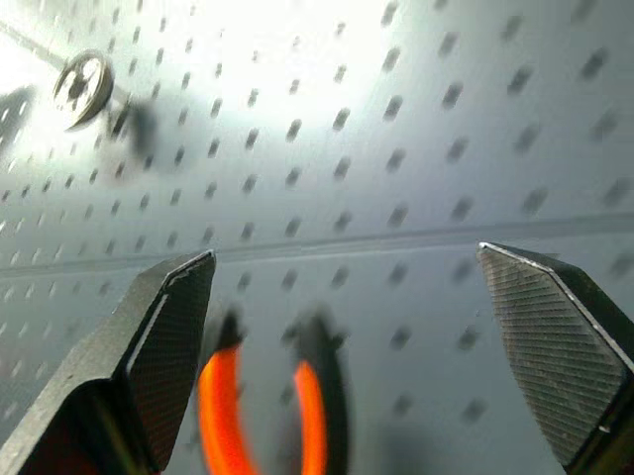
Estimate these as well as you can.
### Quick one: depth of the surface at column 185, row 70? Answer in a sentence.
The camera is 245 millimeters from the surface at column 185, row 70.

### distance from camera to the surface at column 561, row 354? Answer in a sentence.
The camera is 71 millimeters from the surface at column 561, row 354.

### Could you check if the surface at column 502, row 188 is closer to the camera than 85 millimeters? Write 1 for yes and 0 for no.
0

